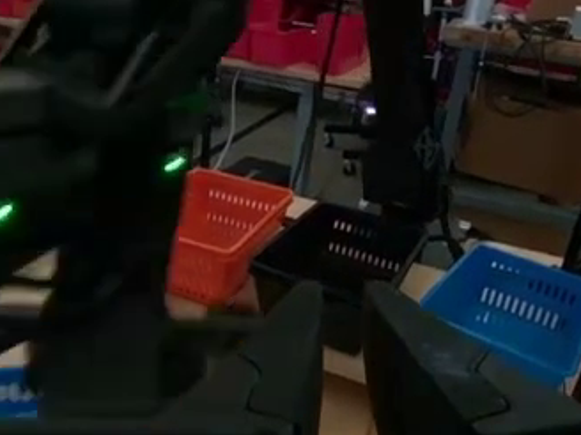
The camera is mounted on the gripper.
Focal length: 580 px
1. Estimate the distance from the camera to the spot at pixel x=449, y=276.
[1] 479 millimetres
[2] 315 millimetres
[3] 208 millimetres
[1]
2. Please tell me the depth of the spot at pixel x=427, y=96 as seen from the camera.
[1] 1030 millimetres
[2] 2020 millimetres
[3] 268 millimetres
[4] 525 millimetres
[4]
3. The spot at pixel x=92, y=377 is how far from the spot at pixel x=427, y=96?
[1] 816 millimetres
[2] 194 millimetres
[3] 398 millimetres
[3]
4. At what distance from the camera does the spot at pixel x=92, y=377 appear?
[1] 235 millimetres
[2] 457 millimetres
[1]
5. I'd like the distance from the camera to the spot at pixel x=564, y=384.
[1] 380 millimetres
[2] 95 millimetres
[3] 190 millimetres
[1]
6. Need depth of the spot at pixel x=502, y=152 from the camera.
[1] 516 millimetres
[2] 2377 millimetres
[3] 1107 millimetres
[2]
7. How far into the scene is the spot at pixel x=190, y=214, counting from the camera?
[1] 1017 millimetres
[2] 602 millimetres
[2]
